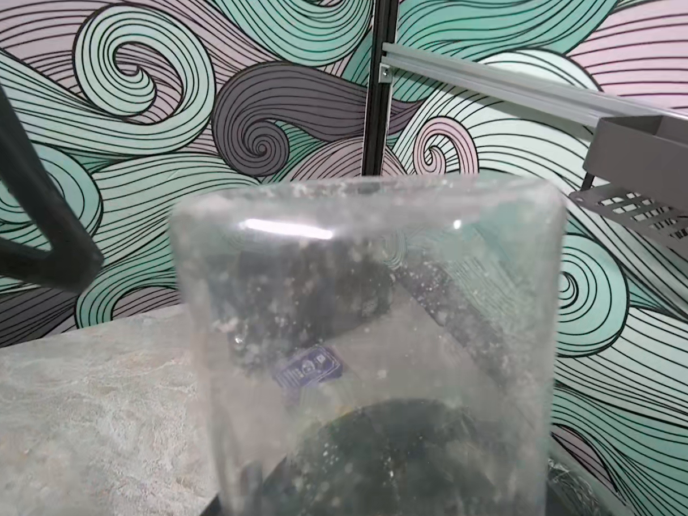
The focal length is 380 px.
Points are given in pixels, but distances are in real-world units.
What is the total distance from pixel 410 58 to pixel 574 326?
0.453 metres

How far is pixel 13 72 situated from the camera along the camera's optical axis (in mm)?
502

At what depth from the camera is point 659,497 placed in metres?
0.396

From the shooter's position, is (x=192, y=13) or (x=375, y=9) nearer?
(x=192, y=13)

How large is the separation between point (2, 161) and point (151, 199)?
53.6 cm

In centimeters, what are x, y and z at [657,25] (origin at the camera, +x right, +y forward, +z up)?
(30.1, 34.3, 20.8)

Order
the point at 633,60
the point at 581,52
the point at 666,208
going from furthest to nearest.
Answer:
1. the point at 581,52
2. the point at 633,60
3. the point at 666,208

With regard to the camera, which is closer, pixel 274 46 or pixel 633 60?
pixel 633 60

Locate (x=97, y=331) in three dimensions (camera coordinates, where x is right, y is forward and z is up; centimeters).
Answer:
(-36.5, 60.7, -10.4)

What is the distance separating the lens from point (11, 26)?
1.584 feet

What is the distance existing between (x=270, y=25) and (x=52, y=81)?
0.960 ft

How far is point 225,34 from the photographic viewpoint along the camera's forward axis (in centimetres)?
58.3

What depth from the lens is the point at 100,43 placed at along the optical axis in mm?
525

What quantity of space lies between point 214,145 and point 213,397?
633 mm

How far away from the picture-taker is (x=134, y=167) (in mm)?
606

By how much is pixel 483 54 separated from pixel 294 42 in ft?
0.977

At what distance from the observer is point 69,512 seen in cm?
39.9

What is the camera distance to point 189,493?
1.368 ft

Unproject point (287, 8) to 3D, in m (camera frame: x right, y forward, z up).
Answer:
(-0.082, 0.604, 0.354)

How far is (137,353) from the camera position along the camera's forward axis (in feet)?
1.885

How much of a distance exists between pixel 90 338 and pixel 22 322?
0.403ft

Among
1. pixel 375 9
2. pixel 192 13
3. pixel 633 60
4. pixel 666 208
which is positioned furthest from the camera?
pixel 375 9

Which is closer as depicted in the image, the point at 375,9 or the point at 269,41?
the point at 269,41
